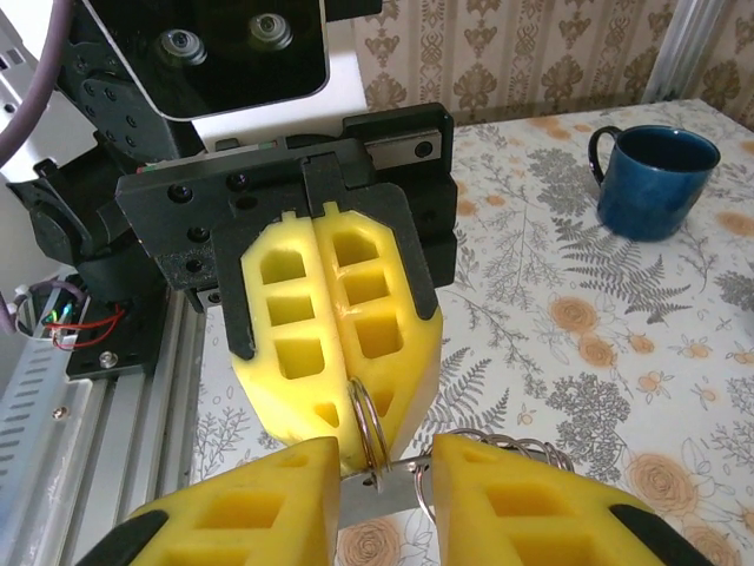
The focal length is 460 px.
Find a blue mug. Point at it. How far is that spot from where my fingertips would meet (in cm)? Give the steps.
Where the fingertips would meet: at (386, 458), depth ≈ 9.3 cm
Blue mug: at (648, 191), depth ≈ 42.2 cm
Forward = object depth − fingertip depth = 42.2 − 9.3 = 32.9 cm
Right of the fingertips ≈ 24.7 cm
Down from the fingertips ≈ -12.0 cm
Total distance = √(forward² + right² + down²) = √(32.9² + 24.7² + (-12.0)²) = 42.9 cm
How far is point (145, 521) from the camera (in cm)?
6.1
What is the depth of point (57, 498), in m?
0.306
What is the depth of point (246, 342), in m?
0.106
